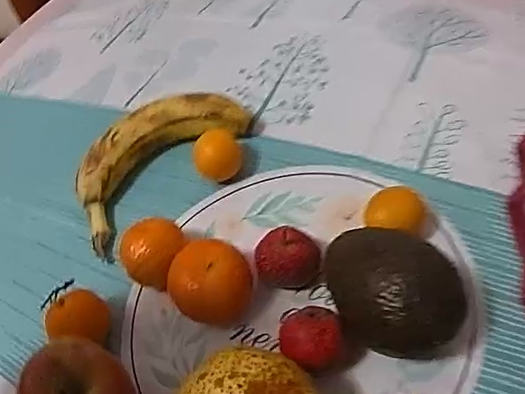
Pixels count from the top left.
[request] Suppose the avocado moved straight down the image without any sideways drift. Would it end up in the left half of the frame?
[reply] No
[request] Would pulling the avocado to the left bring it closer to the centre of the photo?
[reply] Yes
